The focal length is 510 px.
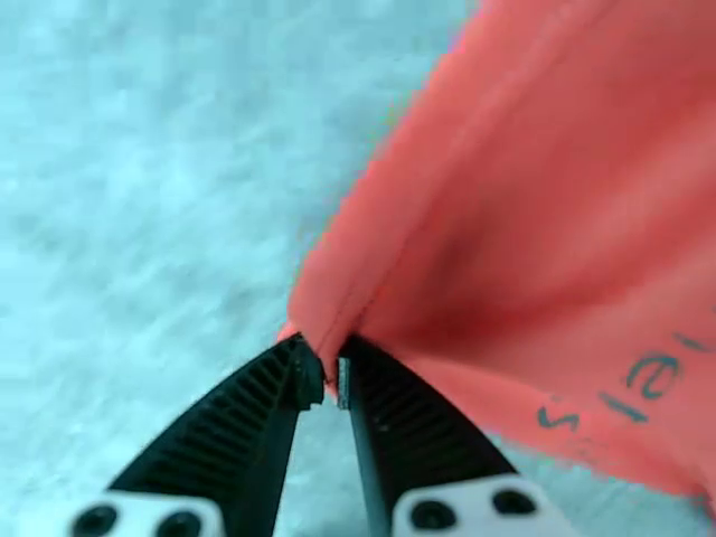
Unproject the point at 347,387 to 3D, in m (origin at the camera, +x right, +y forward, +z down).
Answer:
(0.001, 0.118, 0.029)

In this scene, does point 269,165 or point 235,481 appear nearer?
point 235,481

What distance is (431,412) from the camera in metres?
0.10

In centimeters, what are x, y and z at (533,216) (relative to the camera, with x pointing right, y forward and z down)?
(4.1, 11.0, -1.0)

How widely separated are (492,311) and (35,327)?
114 mm

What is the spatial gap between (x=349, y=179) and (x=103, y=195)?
0.05m

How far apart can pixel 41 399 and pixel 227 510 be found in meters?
0.09

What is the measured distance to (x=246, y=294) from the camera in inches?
4.87

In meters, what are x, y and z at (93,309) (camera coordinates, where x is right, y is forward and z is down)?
(-0.061, 0.125, 0.012)

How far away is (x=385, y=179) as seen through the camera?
0.341 feet

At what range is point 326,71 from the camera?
0.310ft

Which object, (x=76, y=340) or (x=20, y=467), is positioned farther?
(x=20, y=467)

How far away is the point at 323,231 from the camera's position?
11.3 centimetres

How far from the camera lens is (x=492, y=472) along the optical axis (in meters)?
0.08

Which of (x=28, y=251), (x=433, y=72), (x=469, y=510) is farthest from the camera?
(x=28, y=251)

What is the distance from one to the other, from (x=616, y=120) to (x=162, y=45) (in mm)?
85

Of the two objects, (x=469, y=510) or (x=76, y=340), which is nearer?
(x=469, y=510)

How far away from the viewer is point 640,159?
0.10 m

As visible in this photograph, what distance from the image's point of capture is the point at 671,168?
10.2cm

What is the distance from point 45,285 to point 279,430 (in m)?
0.07

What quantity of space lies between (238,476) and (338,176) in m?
0.06

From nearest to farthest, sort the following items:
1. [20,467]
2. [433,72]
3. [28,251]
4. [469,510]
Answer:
[469,510] < [433,72] < [28,251] < [20,467]

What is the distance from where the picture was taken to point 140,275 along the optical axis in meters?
0.12
